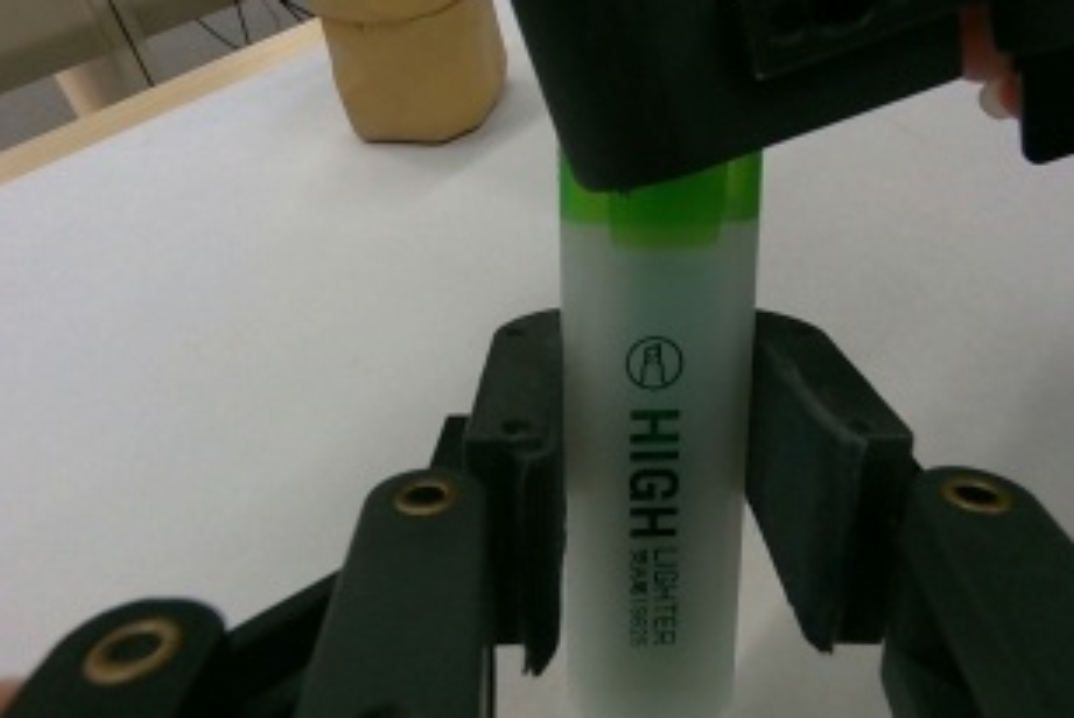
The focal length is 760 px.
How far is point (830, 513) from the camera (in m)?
0.073
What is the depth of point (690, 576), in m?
0.089
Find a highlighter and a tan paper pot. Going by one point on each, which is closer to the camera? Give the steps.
Highlighter: at (655, 481), depth ≈ 8.6 cm
Tan paper pot: at (407, 22), depth ≈ 30.0 cm
Depths: 8.6 < 30.0
Answer: highlighter
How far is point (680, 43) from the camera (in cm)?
6.6
